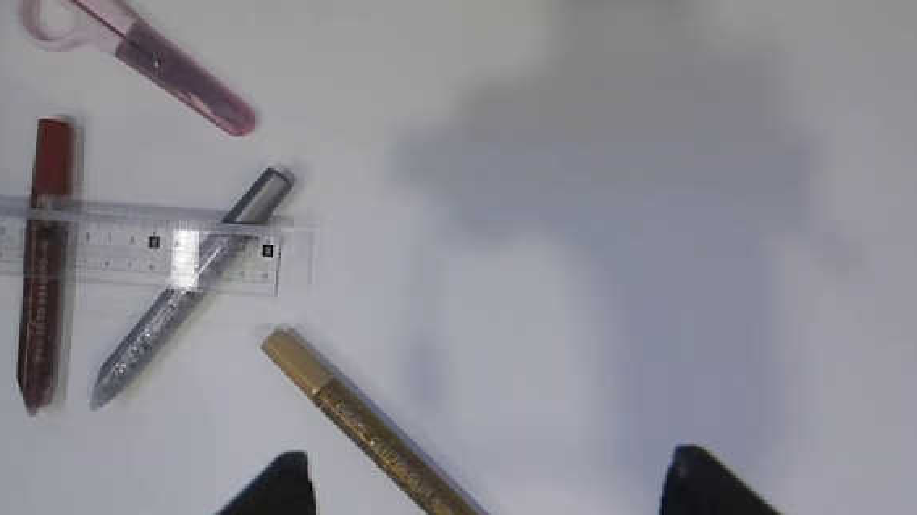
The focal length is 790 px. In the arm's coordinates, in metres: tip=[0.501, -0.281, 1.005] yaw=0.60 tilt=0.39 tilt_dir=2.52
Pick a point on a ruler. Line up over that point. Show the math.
Ruler: pixel (126, 241)
Spot straight below the gripper: (543, 335)
Offset right in the picture ≈ -0.178 m
Offset up in the picture ≈ 0.039 m
Picture right, in the arm's axes = (cos(yaw), sin(yaw)) = (cos(0.60), sin(0.60)) = (0.825, 0.565)
Picture up, in the arm's axes = (-sin(yaw), cos(yaw)) = (-0.565, 0.825)
Move = offset right * picture right + offset up * picture up = -0.178 * (0.825, 0.565) + 0.039 * (-0.565, 0.825) = (-0.169, -0.068) m
New position = tip + move = (0.501, -0.281) + (-0.169, -0.068) = (0.332, -0.349) m
Length of the move = sqrt((-0.169)^2 + (-0.068)^2) = 0.182 m
Lined up already (within 0.02 m)? 0.182 >= 0.02, so no
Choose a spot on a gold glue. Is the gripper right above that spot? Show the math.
Gold glue: pixel (381, 444)
Spot straight below the gripper: (543, 335)
Offset right in the picture ≈ -0.066 m
Offset up in the picture ≈ -0.046 m
Picture right, in the arm's axes = (cos(yaw), sin(yaw)) = (cos(0.60), sin(0.60)) = (0.825, 0.565)
Picture up, in the arm's axes = (-sin(yaw), cos(yaw)) = (-0.565, 0.825)
Move = offset right * picture right + offset up * picture up = -0.066 * (0.825, 0.565) + (-0.046) * (-0.565, 0.825) = (-0.028, -0.075) m
New position = tip + move = (0.501, -0.281) + (-0.028, -0.075) = (0.473, -0.356) m
Length of the move = sqrt((-0.028)^2 + (-0.075)^2) = 0.080 m
Lined up (within 0.02 m)? 0.080 >= 0.02, so no
